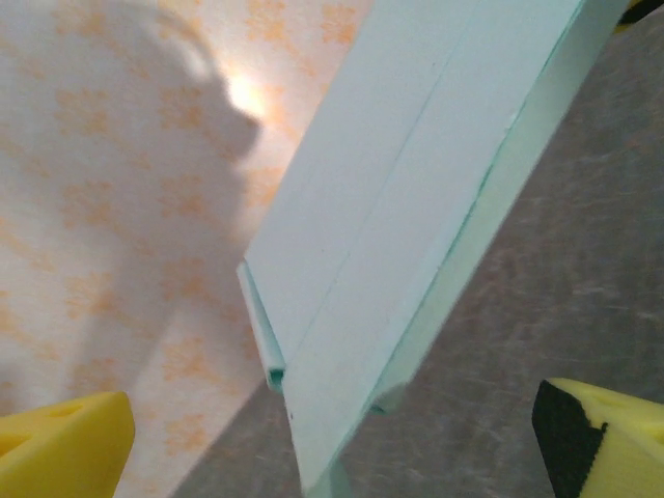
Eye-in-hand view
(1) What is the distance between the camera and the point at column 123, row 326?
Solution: I'd estimate 44.9 centimeters.
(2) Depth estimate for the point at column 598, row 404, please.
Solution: I'd estimate 7.5 centimeters.
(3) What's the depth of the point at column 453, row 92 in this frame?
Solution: 9.1 centimeters.
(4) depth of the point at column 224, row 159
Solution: The depth is 47.0 centimeters.
